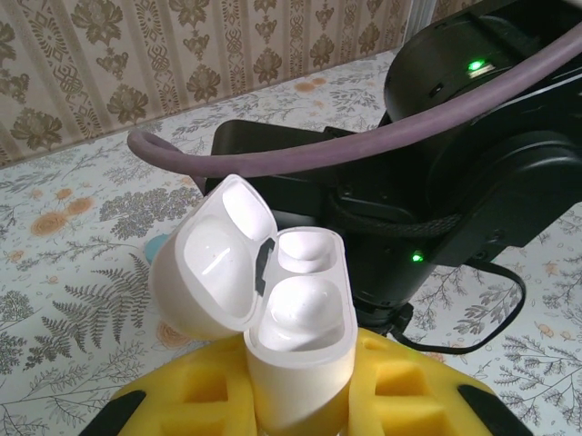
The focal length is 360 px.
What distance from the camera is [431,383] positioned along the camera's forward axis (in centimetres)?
6.2

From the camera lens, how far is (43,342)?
341mm

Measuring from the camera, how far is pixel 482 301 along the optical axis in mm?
382

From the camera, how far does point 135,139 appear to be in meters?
0.123

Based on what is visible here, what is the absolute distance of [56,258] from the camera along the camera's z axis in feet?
1.345

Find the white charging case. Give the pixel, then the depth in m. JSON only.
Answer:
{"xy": [300, 337], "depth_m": 0.068}

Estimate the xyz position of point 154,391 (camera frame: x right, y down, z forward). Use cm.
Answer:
(-2.5, 3.1, 6.2)

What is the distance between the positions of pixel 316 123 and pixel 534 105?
0.534m

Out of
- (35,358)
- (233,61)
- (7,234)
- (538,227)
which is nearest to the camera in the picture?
(538,227)

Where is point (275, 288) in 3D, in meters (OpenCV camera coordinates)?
(-0.004, 0.015, 0.075)

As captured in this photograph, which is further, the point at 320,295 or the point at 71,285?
the point at 71,285

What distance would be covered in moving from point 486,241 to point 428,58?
0.073m

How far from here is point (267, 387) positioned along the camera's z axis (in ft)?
0.203

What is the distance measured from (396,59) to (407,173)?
5.2 centimetres

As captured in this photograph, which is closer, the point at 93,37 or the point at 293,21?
the point at 93,37

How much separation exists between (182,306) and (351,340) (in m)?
0.030

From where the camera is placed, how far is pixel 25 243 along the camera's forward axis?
423 mm

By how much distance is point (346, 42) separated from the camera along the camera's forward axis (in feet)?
2.639
